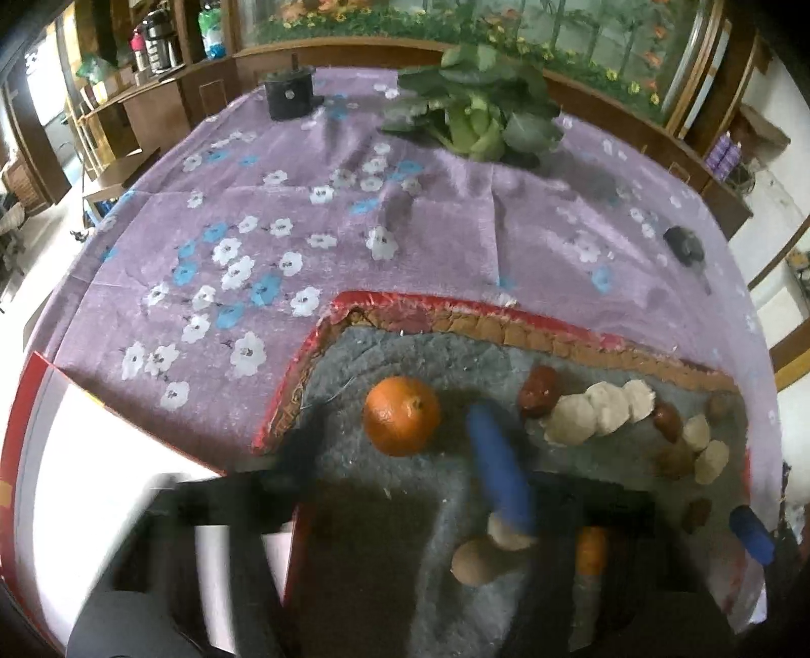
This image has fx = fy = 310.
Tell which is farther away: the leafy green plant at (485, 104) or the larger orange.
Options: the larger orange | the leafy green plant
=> the leafy green plant
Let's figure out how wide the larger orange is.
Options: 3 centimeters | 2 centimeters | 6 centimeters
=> 3 centimeters
